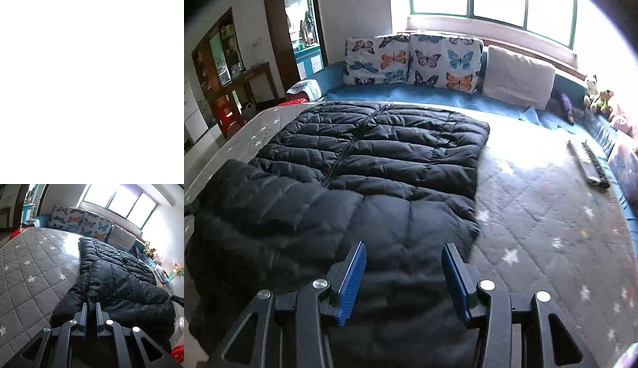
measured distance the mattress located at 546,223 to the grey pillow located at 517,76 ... 158.7 cm.
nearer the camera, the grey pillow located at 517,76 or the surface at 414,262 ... The surface at 414,262.
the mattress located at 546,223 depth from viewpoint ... 25.5 cm.
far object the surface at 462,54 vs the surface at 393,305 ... The surface at 462,54.
